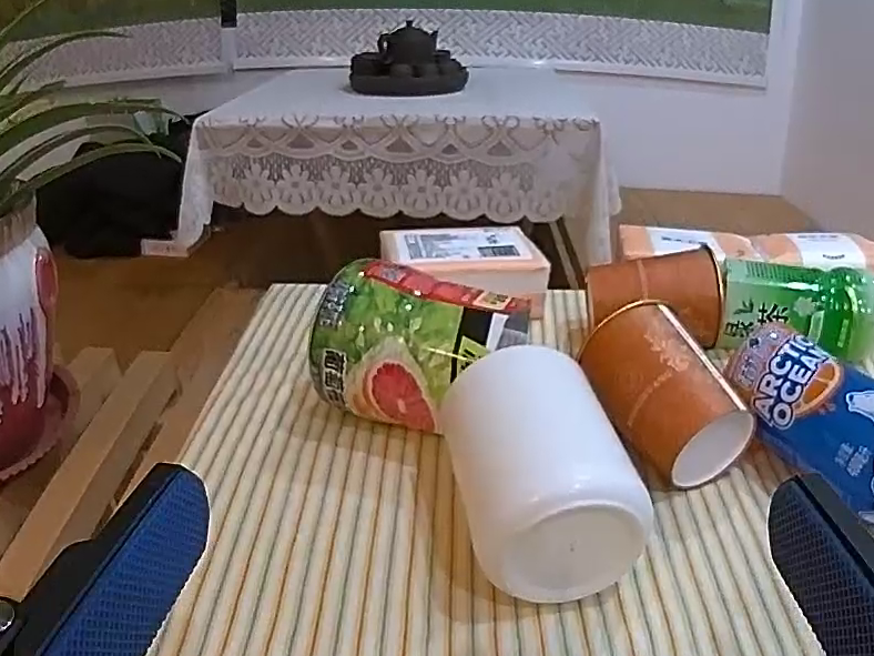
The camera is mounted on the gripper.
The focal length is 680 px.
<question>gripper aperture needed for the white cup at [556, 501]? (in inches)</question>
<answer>2.7 in</answer>
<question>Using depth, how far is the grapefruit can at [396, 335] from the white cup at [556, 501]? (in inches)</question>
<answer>5.1 in</answer>
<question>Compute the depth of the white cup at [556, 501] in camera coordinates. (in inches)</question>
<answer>9.2 in</answer>
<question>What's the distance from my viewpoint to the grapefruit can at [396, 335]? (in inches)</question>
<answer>13.1 in</answer>
